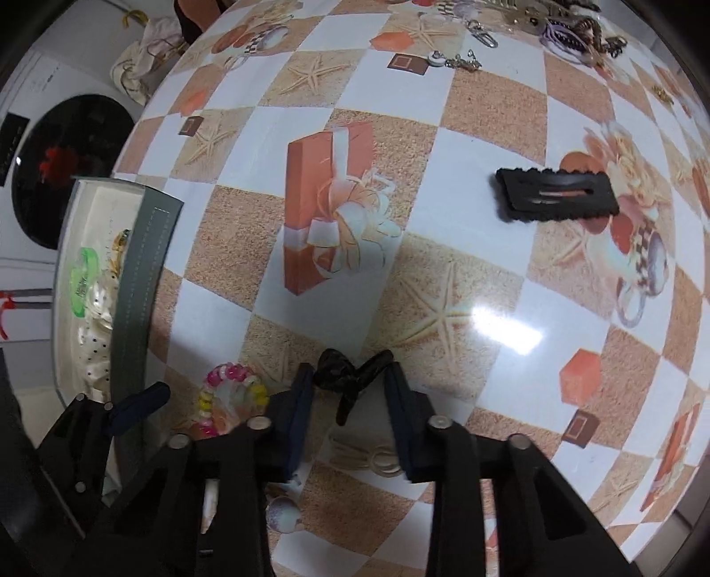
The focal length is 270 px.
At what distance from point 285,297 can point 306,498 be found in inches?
4.97

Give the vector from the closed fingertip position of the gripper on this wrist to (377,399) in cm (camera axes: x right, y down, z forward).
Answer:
(1.3, 1.1, 0.0)

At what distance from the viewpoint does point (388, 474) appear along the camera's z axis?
12.7 centimetres

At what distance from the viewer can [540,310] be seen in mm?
109

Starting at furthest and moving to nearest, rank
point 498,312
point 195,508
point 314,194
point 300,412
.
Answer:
point 314,194, point 498,312, point 300,412, point 195,508

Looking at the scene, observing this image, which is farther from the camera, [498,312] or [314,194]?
[314,194]

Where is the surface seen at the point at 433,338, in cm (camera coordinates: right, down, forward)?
(4.0, 1.7, 12.3)

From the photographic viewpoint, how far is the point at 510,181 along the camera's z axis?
10.4 cm

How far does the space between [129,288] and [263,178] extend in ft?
0.388

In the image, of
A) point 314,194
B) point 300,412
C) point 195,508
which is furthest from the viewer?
point 314,194

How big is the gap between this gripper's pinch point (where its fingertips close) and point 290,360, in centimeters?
3.5

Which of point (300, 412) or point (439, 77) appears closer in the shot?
point (300, 412)

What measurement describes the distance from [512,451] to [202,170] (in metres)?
0.231

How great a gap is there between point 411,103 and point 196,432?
26.0 cm

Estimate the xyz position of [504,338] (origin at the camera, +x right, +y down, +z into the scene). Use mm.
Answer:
(74, 17, 114)

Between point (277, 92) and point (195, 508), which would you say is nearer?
point (195, 508)

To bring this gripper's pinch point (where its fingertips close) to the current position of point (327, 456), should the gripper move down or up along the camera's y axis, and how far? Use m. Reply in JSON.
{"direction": "down", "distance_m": 0.050}

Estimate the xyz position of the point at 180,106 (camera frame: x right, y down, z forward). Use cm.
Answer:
(-16.0, -18.8, 17.3)

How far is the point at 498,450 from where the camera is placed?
0.219 ft

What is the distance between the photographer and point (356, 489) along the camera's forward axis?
13.1 centimetres

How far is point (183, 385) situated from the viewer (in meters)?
0.162

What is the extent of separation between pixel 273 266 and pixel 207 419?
0.376 feet

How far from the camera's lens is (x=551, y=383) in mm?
106

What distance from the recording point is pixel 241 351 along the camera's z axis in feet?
0.489

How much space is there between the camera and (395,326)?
0.128m

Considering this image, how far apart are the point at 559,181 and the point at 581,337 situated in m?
0.082

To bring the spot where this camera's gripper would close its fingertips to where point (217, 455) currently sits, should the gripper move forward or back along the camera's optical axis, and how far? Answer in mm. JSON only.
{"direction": "back", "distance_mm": 62}
